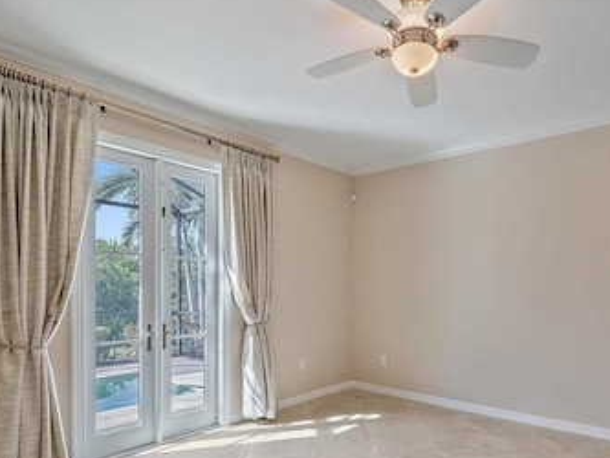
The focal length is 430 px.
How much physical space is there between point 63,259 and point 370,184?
3.21 m

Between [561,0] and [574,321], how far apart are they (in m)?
2.50

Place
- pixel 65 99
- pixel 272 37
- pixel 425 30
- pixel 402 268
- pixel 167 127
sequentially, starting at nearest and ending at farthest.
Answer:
pixel 425 30
pixel 272 37
pixel 65 99
pixel 167 127
pixel 402 268

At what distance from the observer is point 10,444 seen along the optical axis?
2626 millimetres

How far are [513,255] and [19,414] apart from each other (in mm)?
3925

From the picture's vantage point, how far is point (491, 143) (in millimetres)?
4034

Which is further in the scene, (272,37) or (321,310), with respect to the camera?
(321,310)

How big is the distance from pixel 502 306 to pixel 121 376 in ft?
10.9

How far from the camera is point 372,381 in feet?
15.8

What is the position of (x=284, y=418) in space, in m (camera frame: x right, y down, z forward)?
(-0.16, 1.86, 3.97)

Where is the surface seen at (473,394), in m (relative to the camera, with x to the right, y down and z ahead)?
(1.73, 1.69, 3.89)

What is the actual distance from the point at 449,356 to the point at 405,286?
905 mm

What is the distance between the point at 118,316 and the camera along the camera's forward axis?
3.37 m

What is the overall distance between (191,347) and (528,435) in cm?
302

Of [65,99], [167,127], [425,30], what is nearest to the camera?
[425,30]

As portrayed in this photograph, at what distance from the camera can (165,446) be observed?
3.41 m

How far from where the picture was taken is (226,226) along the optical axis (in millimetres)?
3987

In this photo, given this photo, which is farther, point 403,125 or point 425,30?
point 403,125

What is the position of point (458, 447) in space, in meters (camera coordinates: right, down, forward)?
(1.23, 1.74, 3.01)

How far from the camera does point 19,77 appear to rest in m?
3.03

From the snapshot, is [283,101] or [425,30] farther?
[283,101]

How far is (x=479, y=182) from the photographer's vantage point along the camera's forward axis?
4.12 meters

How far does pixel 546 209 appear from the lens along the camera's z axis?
11.8 feet
